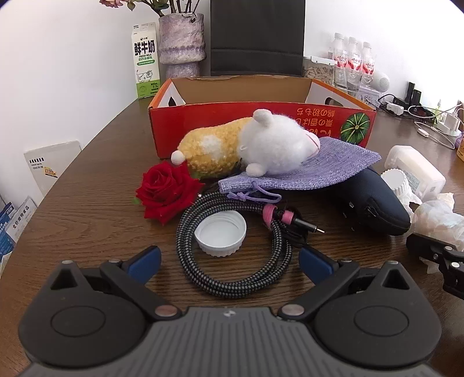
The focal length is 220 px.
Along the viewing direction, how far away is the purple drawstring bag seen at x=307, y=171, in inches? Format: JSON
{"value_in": 6.7}
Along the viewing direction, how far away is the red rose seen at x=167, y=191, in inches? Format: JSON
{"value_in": 7.0}
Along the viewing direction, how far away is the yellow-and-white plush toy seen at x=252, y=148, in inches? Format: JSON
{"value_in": 6.6}
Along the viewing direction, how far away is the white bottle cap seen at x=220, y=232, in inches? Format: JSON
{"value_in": 6.5}
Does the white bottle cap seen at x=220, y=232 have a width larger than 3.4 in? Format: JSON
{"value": false}
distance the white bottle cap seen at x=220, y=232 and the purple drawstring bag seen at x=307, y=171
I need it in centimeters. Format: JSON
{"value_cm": 8.6}
